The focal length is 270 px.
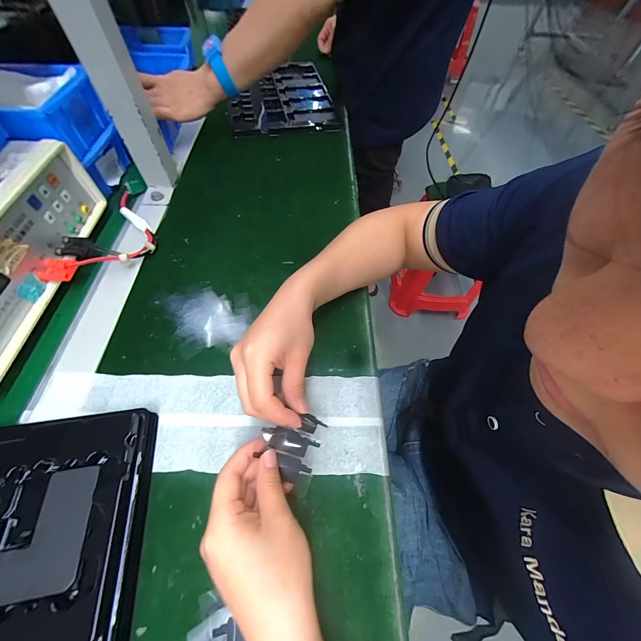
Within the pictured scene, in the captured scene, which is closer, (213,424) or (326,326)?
(213,424)

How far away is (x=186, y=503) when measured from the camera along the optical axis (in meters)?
0.235

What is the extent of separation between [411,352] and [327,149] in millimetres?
879

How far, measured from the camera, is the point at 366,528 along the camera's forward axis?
229 millimetres

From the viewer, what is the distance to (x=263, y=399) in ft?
0.666

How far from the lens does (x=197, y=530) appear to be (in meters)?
0.225

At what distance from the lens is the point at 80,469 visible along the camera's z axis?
0.730ft

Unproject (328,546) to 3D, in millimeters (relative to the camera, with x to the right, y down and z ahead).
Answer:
(6, 183, 221)

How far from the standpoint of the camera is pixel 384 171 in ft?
2.326

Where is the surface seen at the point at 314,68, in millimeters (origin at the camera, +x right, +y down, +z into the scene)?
(-14, -616, 668)

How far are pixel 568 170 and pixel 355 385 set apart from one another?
0.831 feet

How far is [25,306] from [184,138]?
396 mm

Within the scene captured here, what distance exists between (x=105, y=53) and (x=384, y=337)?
108.1 cm

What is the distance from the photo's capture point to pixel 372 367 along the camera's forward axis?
0.303m

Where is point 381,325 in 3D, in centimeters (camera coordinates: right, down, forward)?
(26.5, 2.1, 118.1)

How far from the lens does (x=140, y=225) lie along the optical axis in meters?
0.388

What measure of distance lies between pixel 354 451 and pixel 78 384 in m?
0.285

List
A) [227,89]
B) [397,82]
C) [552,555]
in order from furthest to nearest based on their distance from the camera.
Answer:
[397,82], [227,89], [552,555]

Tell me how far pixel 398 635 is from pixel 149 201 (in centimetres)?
56.6

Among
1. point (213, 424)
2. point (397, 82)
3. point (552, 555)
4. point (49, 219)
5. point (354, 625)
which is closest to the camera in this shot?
point (552, 555)

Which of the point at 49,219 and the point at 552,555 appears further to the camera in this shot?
the point at 49,219

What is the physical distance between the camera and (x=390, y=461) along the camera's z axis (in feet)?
1.408
